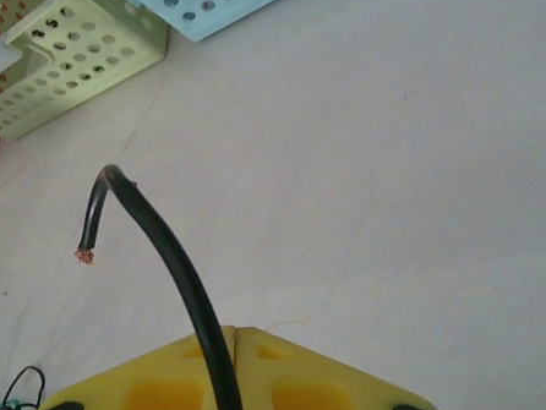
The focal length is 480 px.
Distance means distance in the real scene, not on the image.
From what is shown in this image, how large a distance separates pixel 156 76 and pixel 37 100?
0.104 m

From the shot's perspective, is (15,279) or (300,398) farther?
(15,279)

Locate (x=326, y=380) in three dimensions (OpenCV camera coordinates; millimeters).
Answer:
(8, 26, 74)

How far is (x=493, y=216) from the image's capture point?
173 mm

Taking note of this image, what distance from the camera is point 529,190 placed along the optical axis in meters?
0.169

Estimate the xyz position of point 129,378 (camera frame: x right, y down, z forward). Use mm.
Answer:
(-21, 26, 70)

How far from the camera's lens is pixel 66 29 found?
274mm

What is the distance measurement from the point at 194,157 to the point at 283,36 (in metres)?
0.083

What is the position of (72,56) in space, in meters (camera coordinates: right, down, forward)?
(-0.131, -0.097, 0.299)

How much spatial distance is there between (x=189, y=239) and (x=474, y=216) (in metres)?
0.136

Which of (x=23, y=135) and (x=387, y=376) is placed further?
(x=23, y=135)

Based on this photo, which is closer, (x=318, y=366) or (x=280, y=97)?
(x=318, y=366)

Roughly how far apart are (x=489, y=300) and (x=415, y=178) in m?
0.052

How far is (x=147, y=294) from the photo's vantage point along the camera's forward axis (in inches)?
9.96

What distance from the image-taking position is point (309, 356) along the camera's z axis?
0.080 m

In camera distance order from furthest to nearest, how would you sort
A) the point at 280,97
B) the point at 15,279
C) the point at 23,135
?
the point at 23,135
the point at 15,279
the point at 280,97

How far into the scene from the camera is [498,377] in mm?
157

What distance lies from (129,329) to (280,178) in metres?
0.114

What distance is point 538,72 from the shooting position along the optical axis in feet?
0.590

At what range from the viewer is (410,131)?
0.200m

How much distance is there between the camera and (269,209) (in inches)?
8.93

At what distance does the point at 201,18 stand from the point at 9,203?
0.226 meters

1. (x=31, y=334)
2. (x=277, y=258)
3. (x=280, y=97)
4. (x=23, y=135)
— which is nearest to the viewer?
(x=277, y=258)
